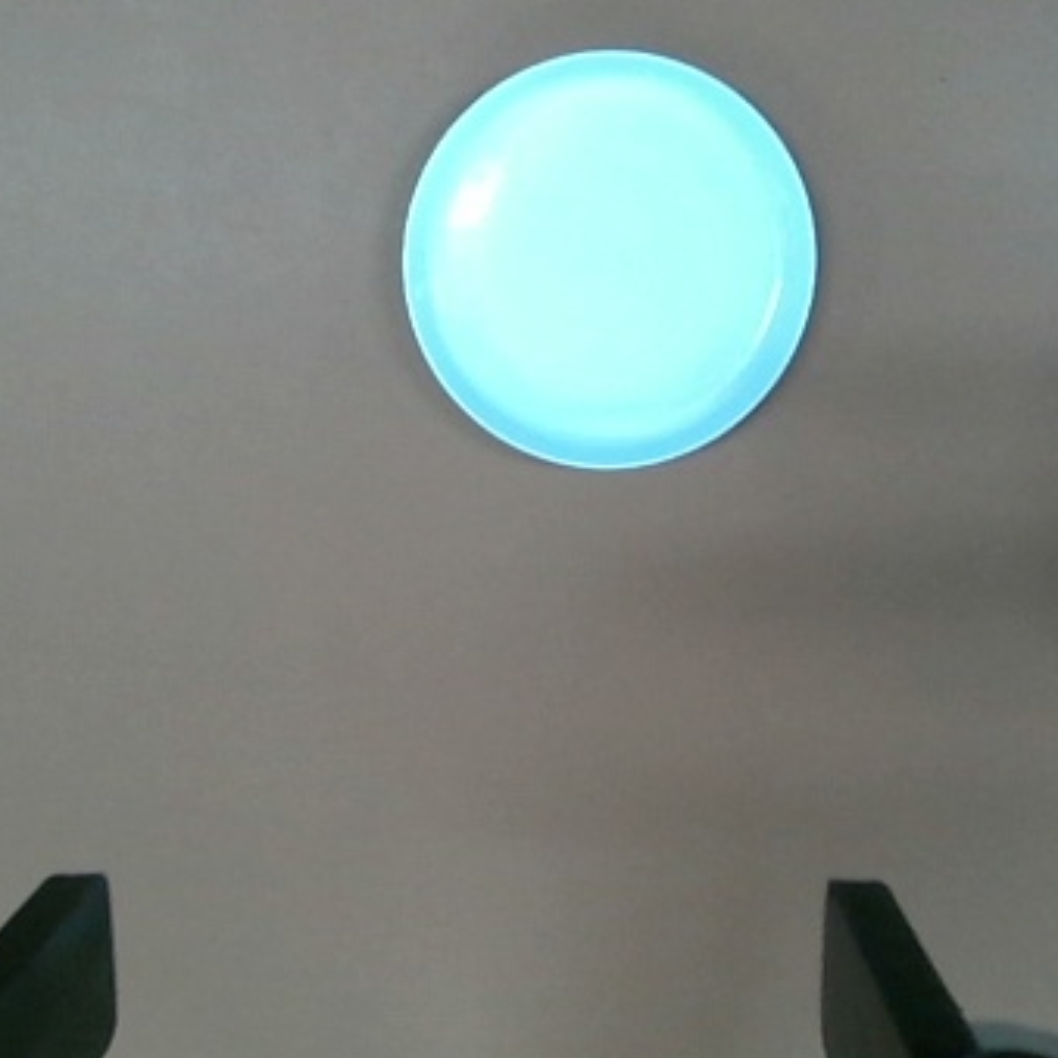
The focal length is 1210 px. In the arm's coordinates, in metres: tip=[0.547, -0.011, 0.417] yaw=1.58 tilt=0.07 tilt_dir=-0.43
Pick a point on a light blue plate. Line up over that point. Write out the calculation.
Light blue plate: at (613, 244)
Where the gripper would land: (550, 485)
Error right in the image ≈ 0.031 m
Error up in the image ≈ 0.113 m
Image right, in the arm's axes = (cos(yaw), sin(yaw)) = (cos(1.58), sin(1.58)) = (-0.009, 1.000)
Image up, in the arm's axes = (-sin(yaw), cos(yaw)) = (-1.000, -0.009)
Move = error right × image right + error up × image up = 0.031 × (-0.009, 1.000) + 0.113 × (-1.000, -0.009) = (-0.113, 0.030) m
Target = tip + move = (0.547, -0.011) + (-0.113, 0.030) = (0.434, 0.019) m
Distance to move = √((-0.113)² + 0.030²) = 0.117 m
Lined up before the move (within 0.02 m)? 0.117 ≥ 0.02, so no
